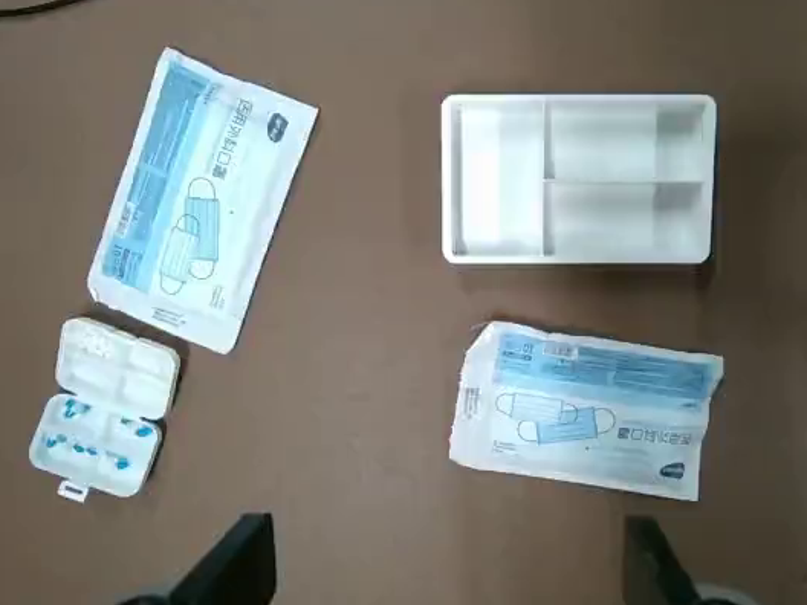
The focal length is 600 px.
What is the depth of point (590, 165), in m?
0.54
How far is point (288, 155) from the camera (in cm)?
54.1
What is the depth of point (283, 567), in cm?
59.8
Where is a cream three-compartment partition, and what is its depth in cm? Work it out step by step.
Location: (499, 177)
Opposite edges: (441, 178), (714, 180)
Size in pixels = sqrt((714 - 441)^2 + (180 - 178)^2) = 273 px
Actual size: about 23.9 cm
Distance = focal length * actual size / size in pixels = 600 * 23.9 / 273 = 52.5 cm
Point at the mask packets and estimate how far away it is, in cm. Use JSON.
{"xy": [587, 410], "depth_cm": 55.9}
